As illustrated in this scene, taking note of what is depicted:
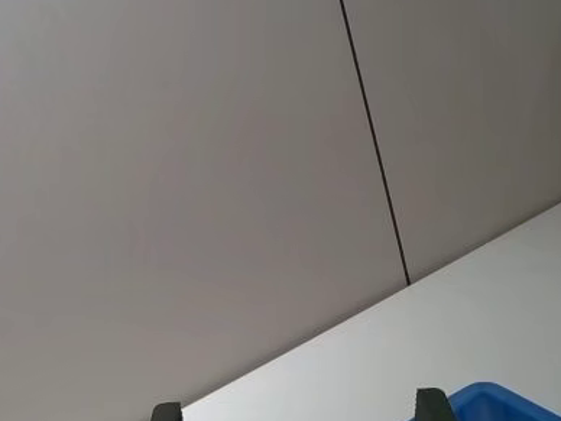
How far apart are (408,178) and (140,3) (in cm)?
33.5

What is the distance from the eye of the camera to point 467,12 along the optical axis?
2.097 feet

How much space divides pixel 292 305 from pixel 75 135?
274 mm

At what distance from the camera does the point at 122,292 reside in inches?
19.96

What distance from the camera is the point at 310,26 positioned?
0.560 meters

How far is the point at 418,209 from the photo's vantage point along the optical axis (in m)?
0.654

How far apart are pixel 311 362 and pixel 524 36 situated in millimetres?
454

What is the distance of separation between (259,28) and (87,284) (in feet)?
0.924

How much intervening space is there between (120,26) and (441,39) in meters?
0.347

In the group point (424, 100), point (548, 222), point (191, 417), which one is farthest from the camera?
point (548, 222)

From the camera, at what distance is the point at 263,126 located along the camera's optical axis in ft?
1.812

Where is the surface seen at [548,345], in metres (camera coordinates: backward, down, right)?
(-0.490, 0.116, 0.231)

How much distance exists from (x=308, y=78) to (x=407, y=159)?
5.95 inches

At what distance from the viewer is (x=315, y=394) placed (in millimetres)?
509

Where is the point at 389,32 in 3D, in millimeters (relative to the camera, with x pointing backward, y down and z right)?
(-602, -186, 114)

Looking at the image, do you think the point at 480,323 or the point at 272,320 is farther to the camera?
the point at 272,320

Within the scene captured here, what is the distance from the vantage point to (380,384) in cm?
49.9

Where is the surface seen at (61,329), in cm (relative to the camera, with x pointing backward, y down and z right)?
(-48.5, 10.3, -18.9)

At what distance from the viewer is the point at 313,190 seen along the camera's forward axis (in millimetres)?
587

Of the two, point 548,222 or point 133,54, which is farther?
point 548,222

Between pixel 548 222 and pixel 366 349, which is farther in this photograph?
pixel 548 222

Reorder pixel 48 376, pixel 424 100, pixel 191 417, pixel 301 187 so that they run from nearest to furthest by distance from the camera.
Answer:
1. pixel 48 376
2. pixel 191 417
3. pixel 301 187
4. pixel 424 100

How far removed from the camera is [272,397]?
52.4cm
